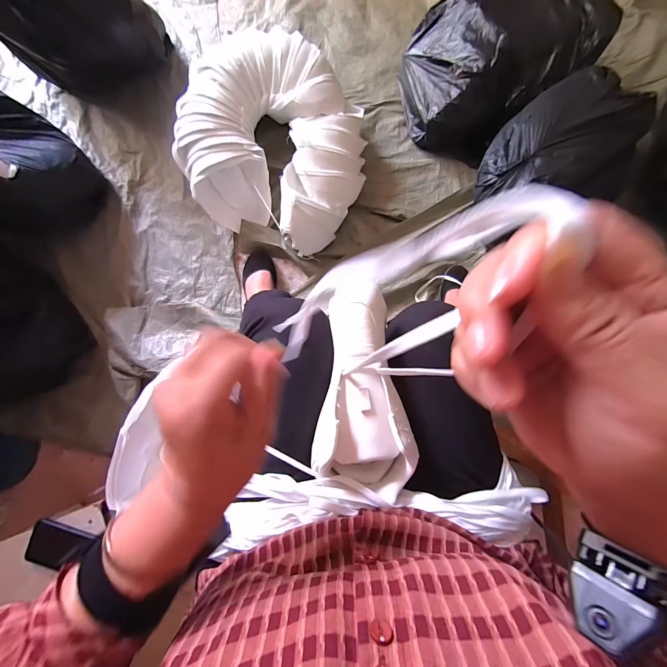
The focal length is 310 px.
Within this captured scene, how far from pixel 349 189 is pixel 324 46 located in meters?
0.524

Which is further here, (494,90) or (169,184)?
(169,184)

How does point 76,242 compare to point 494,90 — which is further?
point 76,242

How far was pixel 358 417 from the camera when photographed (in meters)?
0.313

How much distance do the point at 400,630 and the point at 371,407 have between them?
167 millimetres

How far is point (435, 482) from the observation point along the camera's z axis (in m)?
0.334

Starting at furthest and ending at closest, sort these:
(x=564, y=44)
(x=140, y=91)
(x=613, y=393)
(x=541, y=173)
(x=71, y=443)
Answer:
(x=140, y=91) → (x=71, y=443) → (x=564, y=44) → (x=541, y=173) → (x=613, y=393)

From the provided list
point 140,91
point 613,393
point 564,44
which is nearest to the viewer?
point 613,393

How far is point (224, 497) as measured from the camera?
0.211 meters

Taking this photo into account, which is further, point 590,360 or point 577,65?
point 577,65

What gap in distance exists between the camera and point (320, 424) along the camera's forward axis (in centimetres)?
34.3

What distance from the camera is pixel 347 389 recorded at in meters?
0.318

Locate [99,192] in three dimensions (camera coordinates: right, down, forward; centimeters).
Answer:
(-66.1, -39.9, 87.1)

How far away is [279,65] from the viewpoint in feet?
2.458

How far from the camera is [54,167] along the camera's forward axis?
0.756m

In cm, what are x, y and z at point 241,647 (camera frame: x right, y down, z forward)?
(-5.3, 18.0, 17.6)

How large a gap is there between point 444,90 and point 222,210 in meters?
0.637

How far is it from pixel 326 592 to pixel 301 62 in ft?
3.262

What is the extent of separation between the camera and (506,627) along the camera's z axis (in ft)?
0.585

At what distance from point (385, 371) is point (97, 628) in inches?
10.72

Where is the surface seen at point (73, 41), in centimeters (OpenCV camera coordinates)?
(-65.1, -73.1, 77.1)

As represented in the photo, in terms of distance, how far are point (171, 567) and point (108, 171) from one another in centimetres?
108.8

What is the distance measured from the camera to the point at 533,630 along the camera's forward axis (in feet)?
0.567
